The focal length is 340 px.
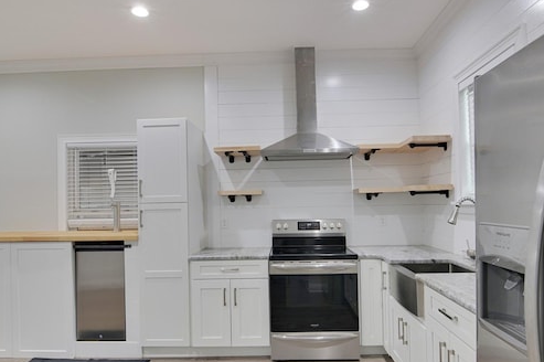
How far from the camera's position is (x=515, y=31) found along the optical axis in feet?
6.65

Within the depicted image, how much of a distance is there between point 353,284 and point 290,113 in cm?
188

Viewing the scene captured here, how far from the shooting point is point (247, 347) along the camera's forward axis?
304 centimetres

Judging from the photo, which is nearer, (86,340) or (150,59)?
(86,340)

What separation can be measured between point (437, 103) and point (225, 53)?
2197mm

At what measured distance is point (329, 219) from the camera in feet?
11.6

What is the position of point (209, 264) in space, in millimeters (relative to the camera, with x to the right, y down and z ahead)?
(-567, 757, 3056)

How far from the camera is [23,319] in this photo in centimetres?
313

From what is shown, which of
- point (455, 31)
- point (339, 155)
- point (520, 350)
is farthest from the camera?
point (339, 155)

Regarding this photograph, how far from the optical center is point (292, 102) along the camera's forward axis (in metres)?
3.71

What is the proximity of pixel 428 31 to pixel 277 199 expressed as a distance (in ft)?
7.16

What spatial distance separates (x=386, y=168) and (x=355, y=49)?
1.31m

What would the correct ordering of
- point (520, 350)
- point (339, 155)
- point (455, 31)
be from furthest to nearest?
point (339, 155) → point (455, 31) → point (520, 350)

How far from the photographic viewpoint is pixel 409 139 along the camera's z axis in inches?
118

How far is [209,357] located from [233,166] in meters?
1.89

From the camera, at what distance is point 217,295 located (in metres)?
3.03

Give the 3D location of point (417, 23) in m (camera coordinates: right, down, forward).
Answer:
(1.33, -1.43, 3.14)

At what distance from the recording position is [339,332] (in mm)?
2907

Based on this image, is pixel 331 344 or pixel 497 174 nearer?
pixel 497 174

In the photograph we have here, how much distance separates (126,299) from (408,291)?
2450mm

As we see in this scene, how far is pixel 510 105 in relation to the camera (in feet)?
3.17

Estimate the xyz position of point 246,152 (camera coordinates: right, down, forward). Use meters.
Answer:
(-0.26, -0.28, 3.48)

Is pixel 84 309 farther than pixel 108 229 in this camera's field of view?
No
